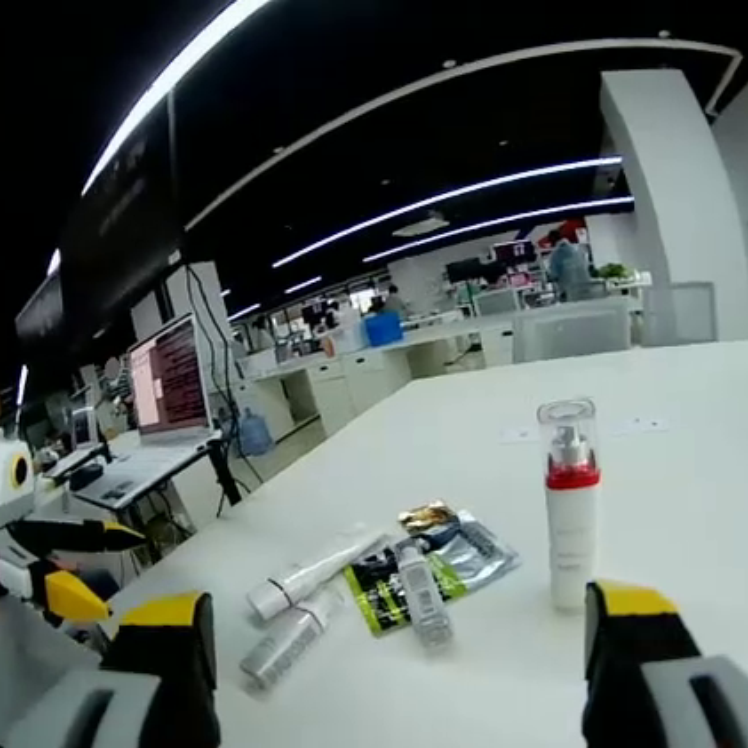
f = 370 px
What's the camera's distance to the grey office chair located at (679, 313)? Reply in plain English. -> Relative to the camera, the grey office chair located at (679, 313) sits at a depth of 55 inches.
